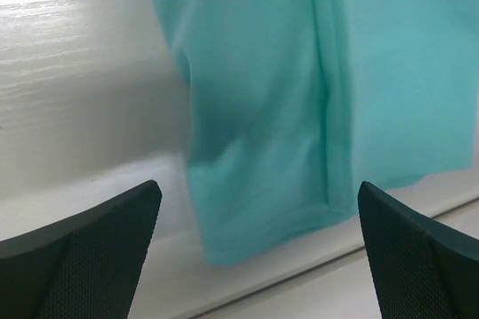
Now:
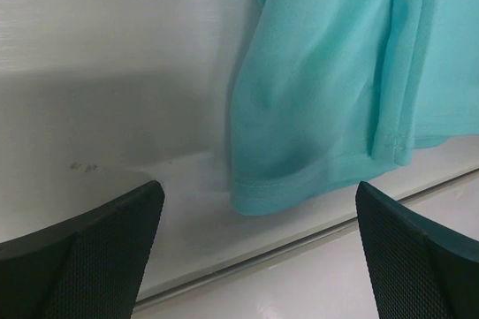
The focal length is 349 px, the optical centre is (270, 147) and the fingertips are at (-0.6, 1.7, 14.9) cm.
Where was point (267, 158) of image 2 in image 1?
[229, 216]
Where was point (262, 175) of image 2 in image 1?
[227, 230]
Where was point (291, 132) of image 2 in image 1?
[247, 191]
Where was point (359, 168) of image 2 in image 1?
[320, 215]
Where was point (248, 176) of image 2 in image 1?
[214, 232]
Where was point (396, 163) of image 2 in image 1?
[348, 212]
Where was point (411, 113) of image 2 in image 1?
[350, 169]
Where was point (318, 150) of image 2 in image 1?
[277, 204]
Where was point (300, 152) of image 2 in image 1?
[260, 207]
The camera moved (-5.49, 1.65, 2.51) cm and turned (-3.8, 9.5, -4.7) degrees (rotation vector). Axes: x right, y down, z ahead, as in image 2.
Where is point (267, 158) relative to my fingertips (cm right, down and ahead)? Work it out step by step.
In image 1: (229, 216)
Lens distortion: small
Without the rotation = (229, 216) rotated by (3.8, -9.5, 4.7) degrees = (165, 188)
Shift in x = 165 − 267 = -102 px
Pixels from centre = 165 − 270 = -105 px
Depth = (focal length × move right − pixels from centre × move ahead) ÷ shift = (349 × (-5.49) − (-105) × 2.51) ÷ (-102) = (-1916.01 − (-263.55)) ÷ (-102) = -1652.46 ÷ (-102) = 16.2 cm
Right of the camera = (x − centre x) × depth ÷ focal length = (267 − 270) × 16.2 ÷ 349 = -0.1 cm
Down from the camera = (y − centre y) × depth ÷ focal length = (158 − 147) × 16.2 ÷ 349 = 0.5 cm
Offset = (right, down, depth) − fingertips = (-0.1, 0.5, 16.2) − (-0.6, 1.7, 14.9) = (0.5, -1.2, 1.3) cm
Between the fingers? no
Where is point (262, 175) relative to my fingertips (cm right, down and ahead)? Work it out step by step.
In image 1: (227, 230)
Lens distortion: small
Without the rotation = (227, 230) rotated by (3.8, -9.5, 4.7) degrees = (162, 202)
Shift in x = 162 − 262 = -100 px
Pixels from centre = 162 − 270 = -108 px
Depth = (focal length × move right − pixels from centre × move ahead) ÷ shift = (349 × (-5.49) − (-108) × 2.51) ÷ (-100) = (-1916.01 − (-271.08)) ÷ (-100) = -1644.93 ÷ (-100) = 16.4 cm
Right of the camera = (x − centre x) × depth ÷ focal length = (262 − 270) × 16.4 ÷ 349 = -0.4 cm
Down from the camera = (y − centre y) × depth ÷ focal length = (175 − 147) × 16.4 ÷ 349 = 1.3 cm
Offset = (right, down, depth) − fingertips = (-0.4, 1.3, 16.4) − (-0.6, 1.7, 14.9) = (0.2, -0.4, 1.5) cm
Between the fingers? maybe
